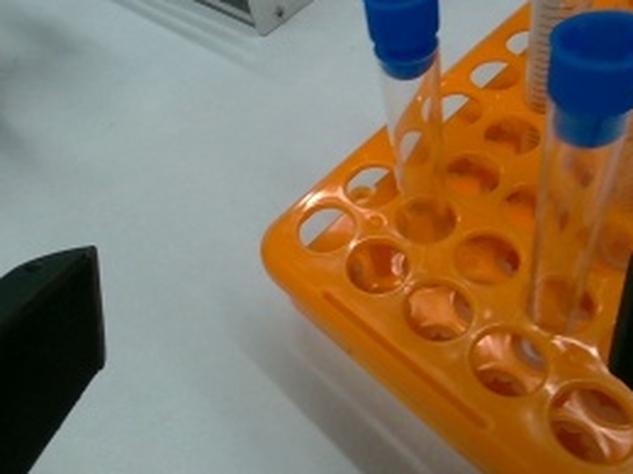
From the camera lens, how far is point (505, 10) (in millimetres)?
293

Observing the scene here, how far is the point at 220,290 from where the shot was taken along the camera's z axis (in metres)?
0.223

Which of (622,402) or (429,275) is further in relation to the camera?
(429,275)

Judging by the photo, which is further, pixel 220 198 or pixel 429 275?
pixel 220 198

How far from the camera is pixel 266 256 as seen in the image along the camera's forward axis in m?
0.171

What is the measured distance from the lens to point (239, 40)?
32.9cm

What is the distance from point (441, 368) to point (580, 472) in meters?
0.037

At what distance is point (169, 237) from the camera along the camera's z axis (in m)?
0.246

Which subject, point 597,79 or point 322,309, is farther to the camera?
point 322,309

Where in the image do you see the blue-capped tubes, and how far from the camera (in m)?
(590,161), 0.099 m

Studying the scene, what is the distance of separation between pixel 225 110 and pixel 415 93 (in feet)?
0.609

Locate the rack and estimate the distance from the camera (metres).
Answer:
[468,297], 0.148 metres

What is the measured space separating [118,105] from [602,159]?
0.283m

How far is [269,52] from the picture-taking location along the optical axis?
31.4cm

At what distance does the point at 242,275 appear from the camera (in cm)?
22.5

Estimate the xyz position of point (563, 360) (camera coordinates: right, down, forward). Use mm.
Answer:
(61, 31, 133)

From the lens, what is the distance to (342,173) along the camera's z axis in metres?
0.182

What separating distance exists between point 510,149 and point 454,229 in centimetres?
3.9

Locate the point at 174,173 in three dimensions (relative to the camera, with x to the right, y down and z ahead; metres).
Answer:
(-0.073, -0.033, 0.270)
